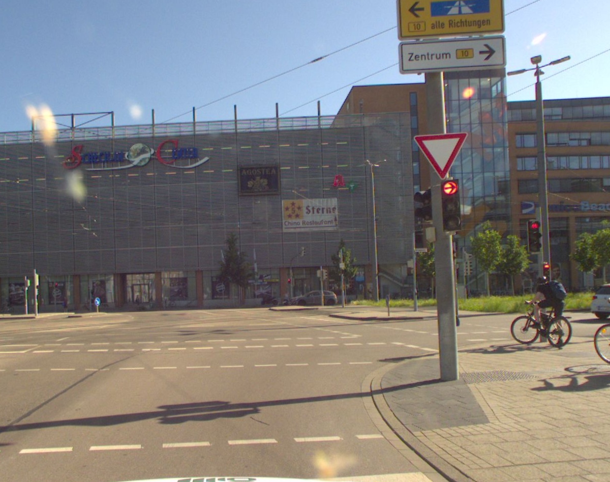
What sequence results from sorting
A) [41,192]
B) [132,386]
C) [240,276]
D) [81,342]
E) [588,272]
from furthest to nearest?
1. [588,272]
2. [41,192]
3. [240,276]
4. [81,342]
5. [132,386]

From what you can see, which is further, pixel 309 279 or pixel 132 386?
pixel 309 279

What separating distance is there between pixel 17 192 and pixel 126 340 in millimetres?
56520

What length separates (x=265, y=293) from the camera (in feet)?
206

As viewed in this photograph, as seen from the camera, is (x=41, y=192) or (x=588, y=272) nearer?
(x=41, y=192)

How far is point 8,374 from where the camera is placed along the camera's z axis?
8.07 meters

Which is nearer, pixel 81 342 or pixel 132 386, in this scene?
pixel 132 386

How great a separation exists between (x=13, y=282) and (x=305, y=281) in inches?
1514

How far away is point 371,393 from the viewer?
24.7 feet

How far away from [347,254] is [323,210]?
10.6 meters

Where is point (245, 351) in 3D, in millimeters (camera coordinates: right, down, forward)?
(-1549, 2725, 12104)

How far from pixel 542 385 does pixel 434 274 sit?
5169cm

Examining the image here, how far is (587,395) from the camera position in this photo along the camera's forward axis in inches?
270

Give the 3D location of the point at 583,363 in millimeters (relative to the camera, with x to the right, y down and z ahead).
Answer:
(4738, 2172, 9602)

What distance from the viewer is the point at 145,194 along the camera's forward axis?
66941 millimetres

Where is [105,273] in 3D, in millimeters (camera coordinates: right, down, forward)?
(-25639, 3925, 59464)

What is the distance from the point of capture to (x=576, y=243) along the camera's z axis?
2960 inches

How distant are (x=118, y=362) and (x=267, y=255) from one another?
52.7 metres

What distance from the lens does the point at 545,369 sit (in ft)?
29.8

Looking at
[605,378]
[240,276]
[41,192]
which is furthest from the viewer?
[41,192]

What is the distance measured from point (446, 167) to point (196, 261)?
181 feet

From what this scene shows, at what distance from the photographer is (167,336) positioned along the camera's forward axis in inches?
612

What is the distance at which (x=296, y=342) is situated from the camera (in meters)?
13.9
